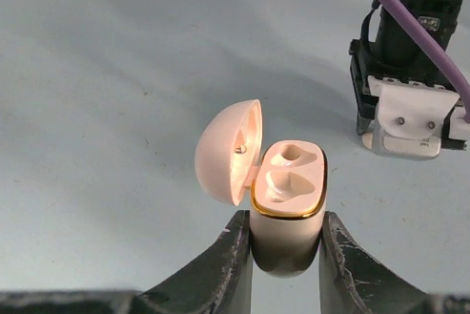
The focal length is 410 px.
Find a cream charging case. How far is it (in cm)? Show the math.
Location: (281, 176)
Opposite edges: (221, 112), (316, 246)
Span in the image = √((316 - 221)² + (246 - 112)²) = 164 px
Real span ≈ 5.0 cm
Distance from the camera = focal length × real span / span in the image = 410 × 5.0 / 164 = 12.5 cm
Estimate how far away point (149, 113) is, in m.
0.42
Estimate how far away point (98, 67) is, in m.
0.44
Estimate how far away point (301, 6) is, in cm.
50.6
